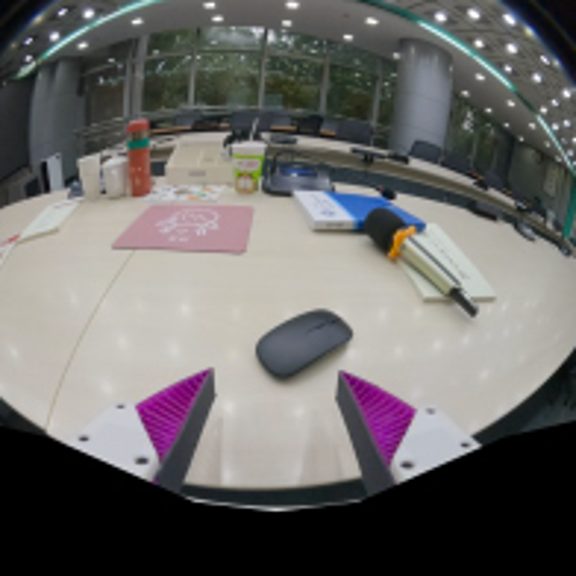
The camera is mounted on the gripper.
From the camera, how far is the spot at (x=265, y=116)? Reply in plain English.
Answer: Approximately 2.36 m.
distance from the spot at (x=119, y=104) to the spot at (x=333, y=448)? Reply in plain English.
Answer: Straight line: 5.80 m.
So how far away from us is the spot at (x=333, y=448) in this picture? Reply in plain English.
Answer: Maybe 0.19 m.
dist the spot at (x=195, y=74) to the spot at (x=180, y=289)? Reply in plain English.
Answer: The distance is about 5.34 m.
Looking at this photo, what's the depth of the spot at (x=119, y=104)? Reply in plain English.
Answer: Approximately 3.15 m.
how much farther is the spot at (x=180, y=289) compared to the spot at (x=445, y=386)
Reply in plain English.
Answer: Something like 0.09 m.
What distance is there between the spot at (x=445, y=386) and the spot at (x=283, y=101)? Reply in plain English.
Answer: Just about 5.46 m.
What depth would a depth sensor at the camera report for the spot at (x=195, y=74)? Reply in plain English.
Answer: The camera is 3.38 m from the spot at (x=195, y=74).
